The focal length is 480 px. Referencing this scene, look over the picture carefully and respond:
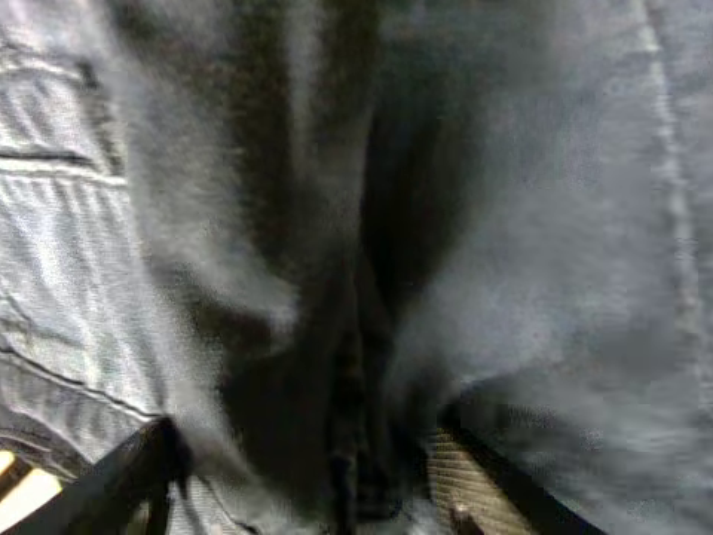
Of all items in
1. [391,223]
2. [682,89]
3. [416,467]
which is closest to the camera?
[682,89]

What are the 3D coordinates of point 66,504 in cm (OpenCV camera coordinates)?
(-3.7, 3.0, 5.7)

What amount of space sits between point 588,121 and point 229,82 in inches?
1.82

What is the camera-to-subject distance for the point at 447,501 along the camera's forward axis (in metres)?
0.088

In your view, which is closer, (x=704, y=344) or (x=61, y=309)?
(x=704, y=344)

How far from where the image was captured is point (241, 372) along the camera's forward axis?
0.080 metres

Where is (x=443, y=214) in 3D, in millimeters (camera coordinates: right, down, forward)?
(13, -8, 76)

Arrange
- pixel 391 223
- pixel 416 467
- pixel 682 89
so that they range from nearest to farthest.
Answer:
pixel 682 89, pixel 391 223, pixel 416 467

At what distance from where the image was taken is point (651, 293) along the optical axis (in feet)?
0.231

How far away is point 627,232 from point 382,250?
3.5cm

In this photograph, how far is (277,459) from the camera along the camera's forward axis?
0.088 metres

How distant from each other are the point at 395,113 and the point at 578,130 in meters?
0.024

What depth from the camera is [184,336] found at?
0.255ft

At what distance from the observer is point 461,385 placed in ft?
0.289

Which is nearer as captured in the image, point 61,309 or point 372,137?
point 372,137

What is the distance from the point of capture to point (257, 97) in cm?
6.0

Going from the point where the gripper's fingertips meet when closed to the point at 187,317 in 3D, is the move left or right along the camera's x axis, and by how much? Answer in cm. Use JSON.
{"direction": "left", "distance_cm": 1.9}

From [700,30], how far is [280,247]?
57 mm

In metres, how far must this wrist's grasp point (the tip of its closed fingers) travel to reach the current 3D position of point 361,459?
0.010

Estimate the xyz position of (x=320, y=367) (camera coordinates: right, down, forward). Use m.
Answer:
(-0.007, 0.018, 0.085)

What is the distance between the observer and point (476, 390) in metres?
0.087

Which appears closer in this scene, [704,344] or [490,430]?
[704,344]

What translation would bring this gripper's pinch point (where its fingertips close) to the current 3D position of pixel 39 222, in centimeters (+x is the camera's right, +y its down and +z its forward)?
(-5.8, -4.4, 0.1)

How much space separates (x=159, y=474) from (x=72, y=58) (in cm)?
7.2

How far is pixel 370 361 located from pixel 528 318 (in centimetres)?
2.8

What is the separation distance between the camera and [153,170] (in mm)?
68
